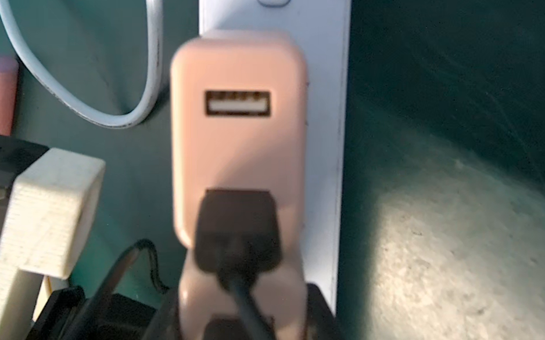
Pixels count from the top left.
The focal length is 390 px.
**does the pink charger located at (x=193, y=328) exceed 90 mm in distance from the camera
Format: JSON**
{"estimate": false}

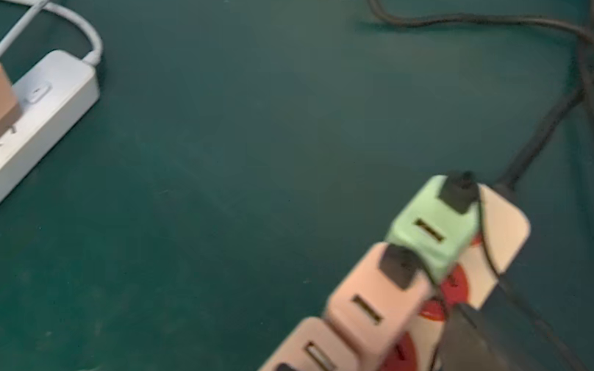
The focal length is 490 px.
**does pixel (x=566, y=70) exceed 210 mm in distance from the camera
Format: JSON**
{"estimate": true}

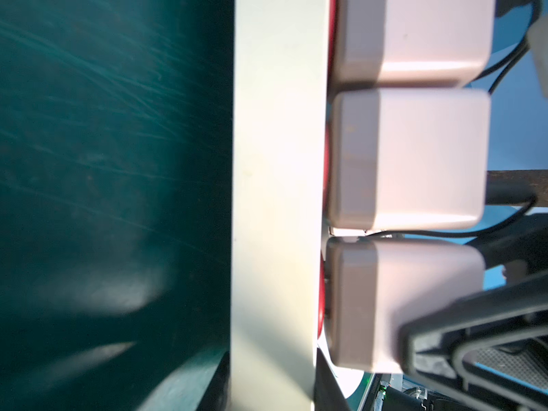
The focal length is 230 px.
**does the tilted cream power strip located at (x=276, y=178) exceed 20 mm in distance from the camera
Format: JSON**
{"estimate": true}

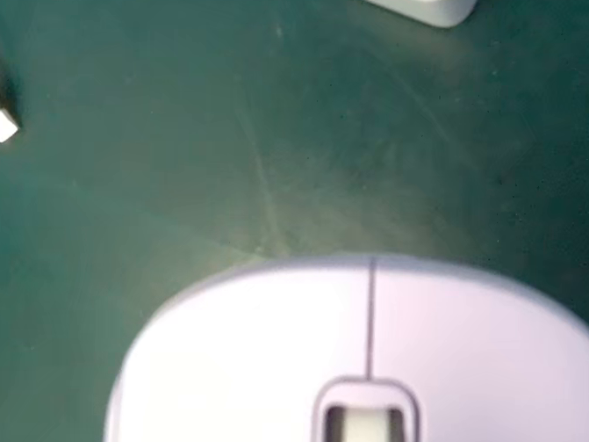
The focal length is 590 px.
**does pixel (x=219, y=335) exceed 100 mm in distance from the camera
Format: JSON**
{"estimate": false}

